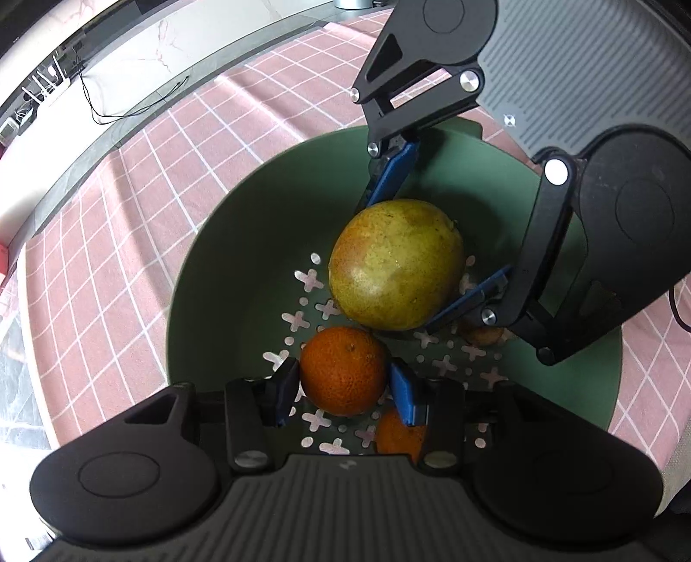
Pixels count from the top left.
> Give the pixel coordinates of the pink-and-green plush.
I don't see a pink-and-green plush.
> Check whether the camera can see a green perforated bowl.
yes
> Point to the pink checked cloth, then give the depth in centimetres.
(108, 242), 24.7 cm
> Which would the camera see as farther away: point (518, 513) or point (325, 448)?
point (325, 448)
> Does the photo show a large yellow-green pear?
yes
